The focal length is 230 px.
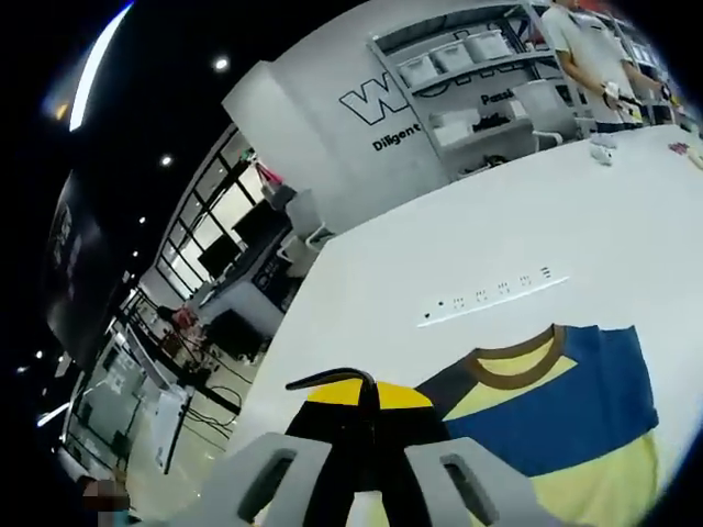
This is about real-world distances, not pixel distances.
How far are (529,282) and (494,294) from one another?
6.7cm

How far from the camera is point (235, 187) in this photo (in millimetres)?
3092

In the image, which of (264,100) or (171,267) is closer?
(264,100)

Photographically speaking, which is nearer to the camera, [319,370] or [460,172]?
[319,370]

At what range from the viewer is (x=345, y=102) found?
1.927 meters

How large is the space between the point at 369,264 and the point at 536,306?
47.1 centimetres

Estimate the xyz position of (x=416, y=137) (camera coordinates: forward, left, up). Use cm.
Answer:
(206.2, -54.4, 142.7)

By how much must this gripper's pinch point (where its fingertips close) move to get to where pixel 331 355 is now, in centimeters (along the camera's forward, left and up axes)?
(33.7, 8.2, -11.4)

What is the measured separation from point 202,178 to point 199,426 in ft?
12.398

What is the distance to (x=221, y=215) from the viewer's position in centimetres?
341.6

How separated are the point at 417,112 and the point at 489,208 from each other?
1.404 metres

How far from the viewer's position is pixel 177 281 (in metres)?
4.443

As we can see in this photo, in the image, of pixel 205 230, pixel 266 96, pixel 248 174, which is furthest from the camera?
pixel 205 230

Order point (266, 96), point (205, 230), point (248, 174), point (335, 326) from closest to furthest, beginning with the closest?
point (335, 326), point (266, 96), point (248, 174), point (205, 230)

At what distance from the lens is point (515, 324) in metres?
0.282

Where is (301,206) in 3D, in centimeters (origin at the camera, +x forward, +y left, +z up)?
(208.9, 60.1, 64.9)

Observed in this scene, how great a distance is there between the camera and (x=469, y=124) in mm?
1508

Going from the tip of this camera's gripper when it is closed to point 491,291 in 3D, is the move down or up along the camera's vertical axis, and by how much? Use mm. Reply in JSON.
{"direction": "up", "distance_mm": 27}

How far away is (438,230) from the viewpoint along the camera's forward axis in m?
0.599

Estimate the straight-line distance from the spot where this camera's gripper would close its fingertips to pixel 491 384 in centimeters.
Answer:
20.5

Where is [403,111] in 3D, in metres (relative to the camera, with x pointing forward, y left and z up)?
(1.913, -0.399, 1.671)

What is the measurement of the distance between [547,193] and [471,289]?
1.202 ft

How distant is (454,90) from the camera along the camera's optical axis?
165.8 centimetres

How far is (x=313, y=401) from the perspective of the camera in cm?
8.0

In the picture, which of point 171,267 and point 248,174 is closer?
point 248,174

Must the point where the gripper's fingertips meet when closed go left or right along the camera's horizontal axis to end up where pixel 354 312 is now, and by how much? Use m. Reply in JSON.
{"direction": "left", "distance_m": 0.035}

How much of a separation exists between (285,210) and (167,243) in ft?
13.214
